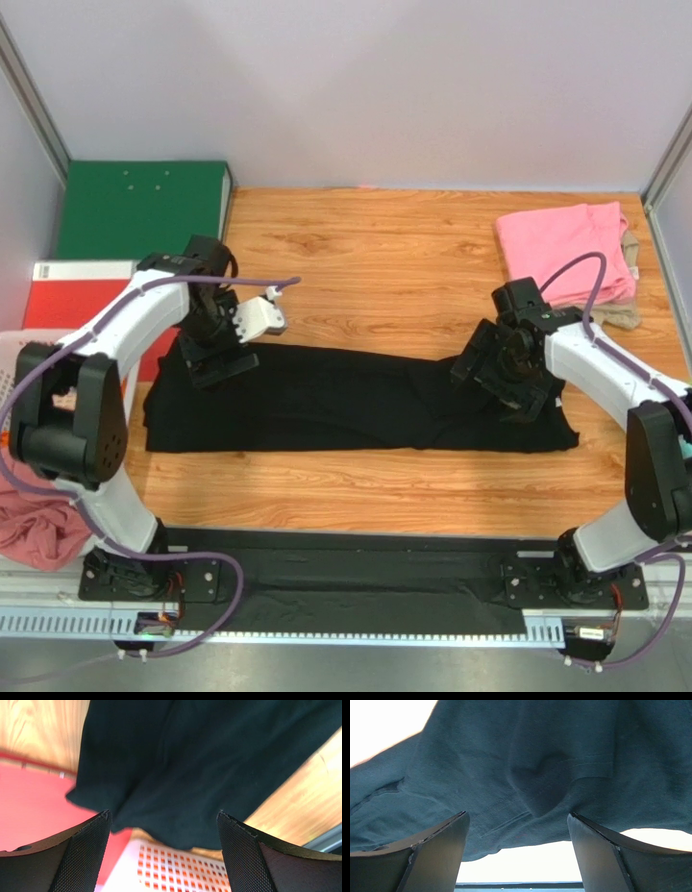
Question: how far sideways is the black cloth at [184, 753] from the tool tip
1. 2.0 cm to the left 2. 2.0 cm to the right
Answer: 2

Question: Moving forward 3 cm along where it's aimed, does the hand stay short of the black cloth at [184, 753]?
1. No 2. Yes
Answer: 2

